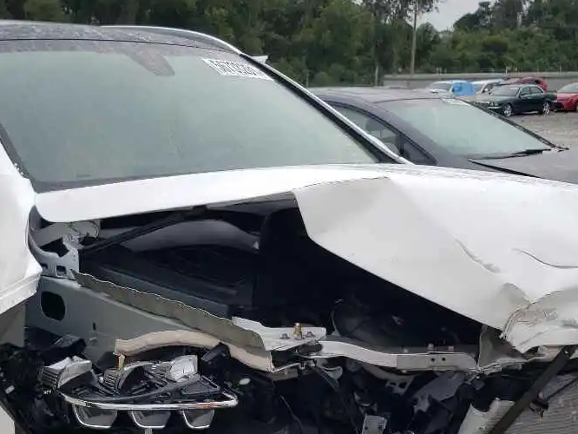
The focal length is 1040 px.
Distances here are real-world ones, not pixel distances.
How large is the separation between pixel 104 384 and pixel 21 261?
0.53 m

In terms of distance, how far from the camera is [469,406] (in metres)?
2.15

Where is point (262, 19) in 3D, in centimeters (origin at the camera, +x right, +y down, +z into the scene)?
(-187, -1344, 7257)

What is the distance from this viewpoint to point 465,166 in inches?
291

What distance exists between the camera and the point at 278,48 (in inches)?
2873

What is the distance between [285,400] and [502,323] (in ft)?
1.64

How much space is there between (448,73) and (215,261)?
243 feet

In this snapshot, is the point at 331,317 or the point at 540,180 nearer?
the point at 331,317

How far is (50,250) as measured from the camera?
260 cm

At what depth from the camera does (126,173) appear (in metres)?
2.99

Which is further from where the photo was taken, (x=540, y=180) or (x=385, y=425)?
(x=540, y=180)

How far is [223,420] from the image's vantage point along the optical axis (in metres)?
2.24

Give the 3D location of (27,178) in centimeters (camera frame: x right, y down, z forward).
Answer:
(-70, -10, 278)

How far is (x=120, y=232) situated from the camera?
2638mm

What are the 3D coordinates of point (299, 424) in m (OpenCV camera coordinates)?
(0.02, 0.44, 2.20)

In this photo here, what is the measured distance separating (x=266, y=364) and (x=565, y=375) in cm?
69

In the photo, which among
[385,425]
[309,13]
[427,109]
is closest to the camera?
[385,425]

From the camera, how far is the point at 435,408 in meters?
2.19

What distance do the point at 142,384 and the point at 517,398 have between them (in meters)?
0.78

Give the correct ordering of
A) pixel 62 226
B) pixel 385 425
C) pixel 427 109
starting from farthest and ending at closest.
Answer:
pixel 427 109 > pixel 62 226 > pixel 385 425

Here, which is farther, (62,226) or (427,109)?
(427,109)

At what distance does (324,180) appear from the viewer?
96.9 inches

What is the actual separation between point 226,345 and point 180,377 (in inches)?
4.7
